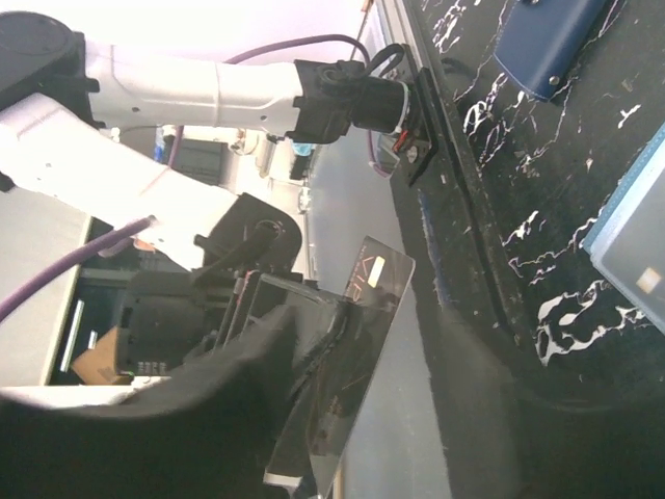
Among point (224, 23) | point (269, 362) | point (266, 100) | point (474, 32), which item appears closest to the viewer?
point (269, 362)

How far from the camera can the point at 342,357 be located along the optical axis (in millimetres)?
185

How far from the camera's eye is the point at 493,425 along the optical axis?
0.08 meters

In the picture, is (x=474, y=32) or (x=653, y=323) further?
(x=474, y=32)

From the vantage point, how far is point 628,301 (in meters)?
0.23

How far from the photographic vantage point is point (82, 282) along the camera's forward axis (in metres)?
2.64

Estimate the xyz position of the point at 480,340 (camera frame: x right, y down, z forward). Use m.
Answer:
(0.034, 0.021, 0.100)

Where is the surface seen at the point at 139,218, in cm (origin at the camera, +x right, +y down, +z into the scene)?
(-14.6, -2.3, 35.9)

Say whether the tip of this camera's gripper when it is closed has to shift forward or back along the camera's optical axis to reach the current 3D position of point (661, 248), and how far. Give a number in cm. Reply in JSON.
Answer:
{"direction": "forward", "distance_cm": 5.1}

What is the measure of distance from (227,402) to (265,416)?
0.094 feet

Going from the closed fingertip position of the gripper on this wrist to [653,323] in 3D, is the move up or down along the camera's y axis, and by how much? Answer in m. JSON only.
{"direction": "down", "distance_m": 0.019}

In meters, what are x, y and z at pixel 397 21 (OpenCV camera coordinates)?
(0.091, -0.316, 0.620)

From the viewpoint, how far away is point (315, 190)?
1.03 m

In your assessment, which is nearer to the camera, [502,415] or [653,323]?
[502,415]

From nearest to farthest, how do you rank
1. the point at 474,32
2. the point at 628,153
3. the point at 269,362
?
the point at 269,362, the point at 628,153, the point at 474,32

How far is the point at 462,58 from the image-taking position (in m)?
0.44

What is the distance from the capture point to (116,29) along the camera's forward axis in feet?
2.36

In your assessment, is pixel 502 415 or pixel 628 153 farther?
pixel 628 153

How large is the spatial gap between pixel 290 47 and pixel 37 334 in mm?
2365

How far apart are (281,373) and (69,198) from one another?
0.32m

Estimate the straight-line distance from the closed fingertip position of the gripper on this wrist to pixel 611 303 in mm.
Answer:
180

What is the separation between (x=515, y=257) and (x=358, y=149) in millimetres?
447

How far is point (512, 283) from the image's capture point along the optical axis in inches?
13.05

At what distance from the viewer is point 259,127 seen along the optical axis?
487mm

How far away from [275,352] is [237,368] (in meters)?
0.02

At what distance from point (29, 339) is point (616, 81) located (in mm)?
2845

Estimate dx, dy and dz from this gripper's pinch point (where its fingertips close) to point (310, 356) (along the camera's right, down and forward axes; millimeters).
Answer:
(-15, 25, 37)
